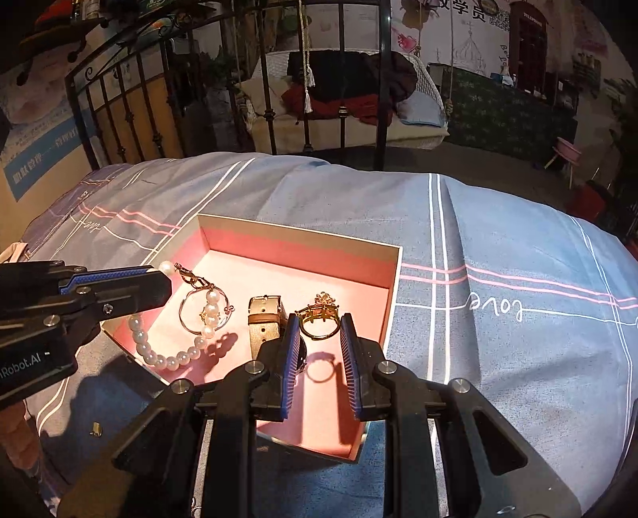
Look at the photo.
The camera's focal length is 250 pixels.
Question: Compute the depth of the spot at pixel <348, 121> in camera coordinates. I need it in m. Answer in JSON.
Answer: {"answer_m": 1.065}

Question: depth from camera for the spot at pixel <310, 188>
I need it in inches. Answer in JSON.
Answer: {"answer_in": 12.5}

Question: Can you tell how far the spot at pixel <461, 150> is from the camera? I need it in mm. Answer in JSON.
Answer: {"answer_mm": 1715}

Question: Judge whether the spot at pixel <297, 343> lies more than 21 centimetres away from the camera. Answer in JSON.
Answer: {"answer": false}

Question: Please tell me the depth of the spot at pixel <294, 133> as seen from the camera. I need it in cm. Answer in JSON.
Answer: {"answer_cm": 108.8}

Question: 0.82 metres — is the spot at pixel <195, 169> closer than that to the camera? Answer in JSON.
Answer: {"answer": true}

